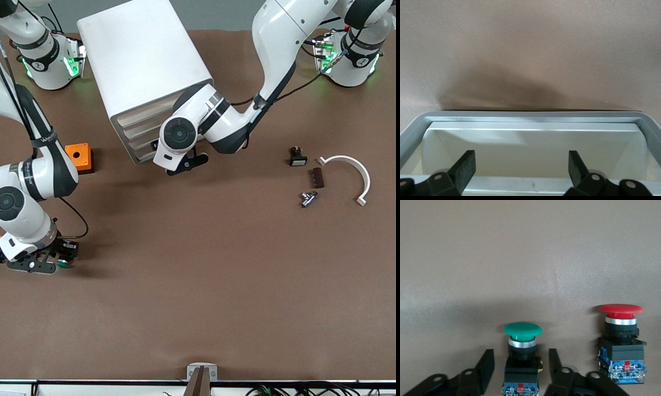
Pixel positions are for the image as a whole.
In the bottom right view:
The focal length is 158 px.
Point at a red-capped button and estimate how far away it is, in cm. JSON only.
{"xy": [621, 309], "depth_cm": 15.5}
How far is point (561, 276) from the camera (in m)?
0.178
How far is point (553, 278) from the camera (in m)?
0.178
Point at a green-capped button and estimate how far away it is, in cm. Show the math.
Position in the image: (522, 329)
Edges: (504, 331), (542, 331)
Size in pixels = 542 - 504 = 38 px
Real size ~ 3.8 cm
Depth = focal length * real size / size in pixels = 158 * 3.8 / 38 = 15.8 cm
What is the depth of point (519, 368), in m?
0.150
